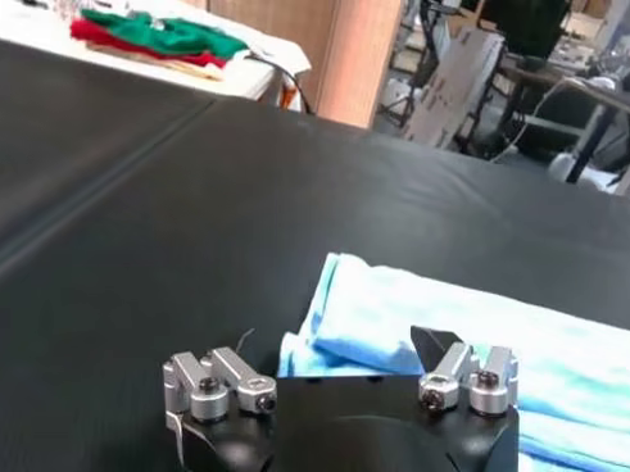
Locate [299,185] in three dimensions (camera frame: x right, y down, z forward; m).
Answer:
(-0.015, -0.049, 0.406)

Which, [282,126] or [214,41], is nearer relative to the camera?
[282,126]

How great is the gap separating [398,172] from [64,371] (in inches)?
14.90

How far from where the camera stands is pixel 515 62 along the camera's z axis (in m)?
2.24

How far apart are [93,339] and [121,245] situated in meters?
0.08

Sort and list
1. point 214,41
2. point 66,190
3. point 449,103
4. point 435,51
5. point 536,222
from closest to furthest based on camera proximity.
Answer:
point 66,190 → point 536,222 → point 214,41 → point 449,103 → point 435,51

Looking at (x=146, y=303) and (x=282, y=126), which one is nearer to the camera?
(x=146, y=303)

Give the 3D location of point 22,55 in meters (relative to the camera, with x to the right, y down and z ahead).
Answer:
(-0.373, -0.229, 0.536)

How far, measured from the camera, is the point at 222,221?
12.97 inches

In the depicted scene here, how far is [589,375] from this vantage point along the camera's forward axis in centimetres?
23.0

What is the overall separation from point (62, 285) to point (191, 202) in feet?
0.41

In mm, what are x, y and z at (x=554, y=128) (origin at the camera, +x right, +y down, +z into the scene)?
(2040, -910, 3542)

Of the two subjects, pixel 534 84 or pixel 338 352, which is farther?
pixel 534 84

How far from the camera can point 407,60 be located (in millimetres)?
5033

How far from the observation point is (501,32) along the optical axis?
6.962 ft

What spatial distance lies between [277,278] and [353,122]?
1.39 metres

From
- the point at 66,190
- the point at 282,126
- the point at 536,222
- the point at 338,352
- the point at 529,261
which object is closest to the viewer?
the point at 338,352

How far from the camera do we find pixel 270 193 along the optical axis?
15.03 inches

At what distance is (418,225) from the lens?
1.280ft

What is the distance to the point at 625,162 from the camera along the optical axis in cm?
271.6

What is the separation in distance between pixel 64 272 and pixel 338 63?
5.425 feet

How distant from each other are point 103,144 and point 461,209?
35.5cm

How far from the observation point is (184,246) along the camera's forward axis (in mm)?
293
